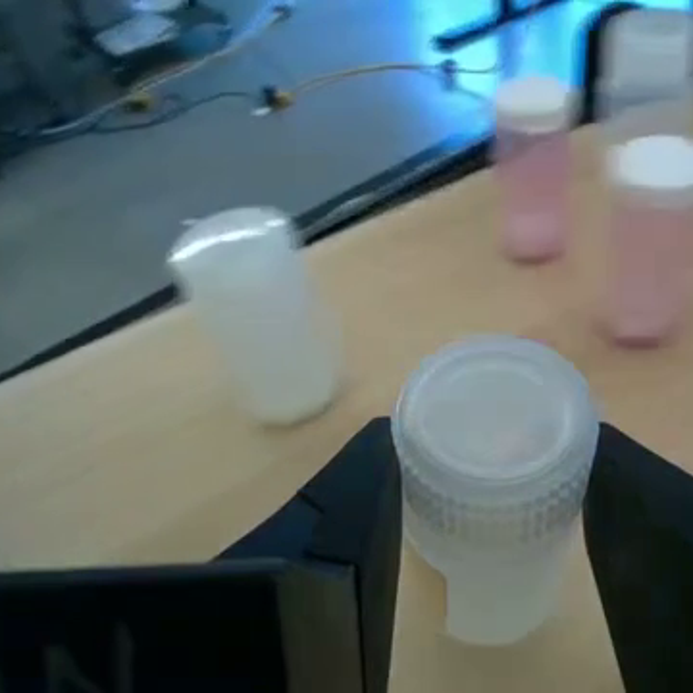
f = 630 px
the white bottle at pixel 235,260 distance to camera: 6.2 inches
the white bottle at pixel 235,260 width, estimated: 1.1 inches
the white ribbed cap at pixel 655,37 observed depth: 8.8 inches
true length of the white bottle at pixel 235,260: 2.6 inches
